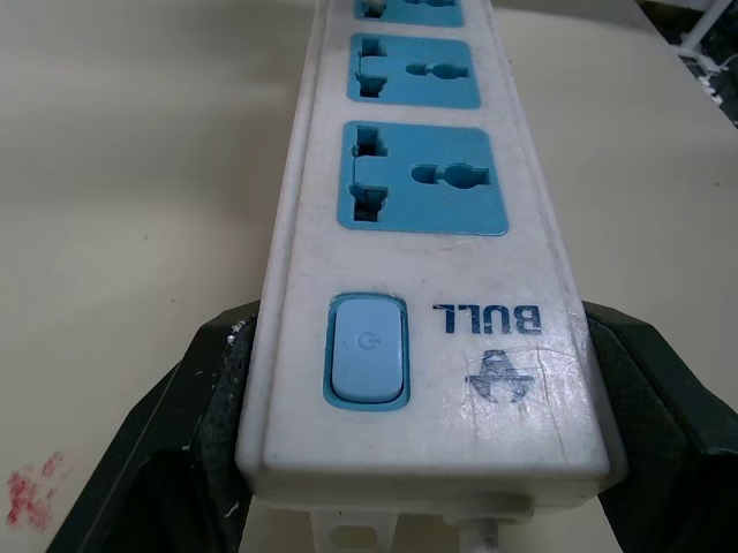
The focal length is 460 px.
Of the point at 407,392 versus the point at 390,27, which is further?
the point at 390,27

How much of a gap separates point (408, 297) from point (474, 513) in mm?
36

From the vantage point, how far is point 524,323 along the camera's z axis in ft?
0.24

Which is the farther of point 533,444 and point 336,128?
point 336,128

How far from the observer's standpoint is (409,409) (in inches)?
2.60

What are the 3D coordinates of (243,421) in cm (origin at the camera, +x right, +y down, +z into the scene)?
(-1.8, 2.1, 6.6)

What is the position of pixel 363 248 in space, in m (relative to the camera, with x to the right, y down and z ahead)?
(-0.001, -0.005, 0.081)

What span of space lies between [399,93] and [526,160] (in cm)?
3.5

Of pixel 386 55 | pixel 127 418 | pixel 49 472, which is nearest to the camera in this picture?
pixel 127 418

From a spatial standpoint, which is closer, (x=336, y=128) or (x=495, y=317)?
(x=495, y=317)

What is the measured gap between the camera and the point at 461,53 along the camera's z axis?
4.75 inches

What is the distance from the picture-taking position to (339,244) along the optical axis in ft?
0.27

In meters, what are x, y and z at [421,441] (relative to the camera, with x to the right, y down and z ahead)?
(0.007, 0.023, 0.064)

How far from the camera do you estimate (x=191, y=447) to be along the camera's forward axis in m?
0.06

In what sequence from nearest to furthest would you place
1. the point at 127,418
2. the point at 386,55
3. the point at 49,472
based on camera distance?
the point at 127,418
the point at 49,472
the point at 386,55

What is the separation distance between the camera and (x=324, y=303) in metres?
0.07

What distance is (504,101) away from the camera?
111mm

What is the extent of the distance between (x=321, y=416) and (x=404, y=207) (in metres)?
0.04

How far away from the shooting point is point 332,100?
106 millimetres

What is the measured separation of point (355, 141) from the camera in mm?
99

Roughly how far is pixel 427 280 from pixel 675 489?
0.148 feet
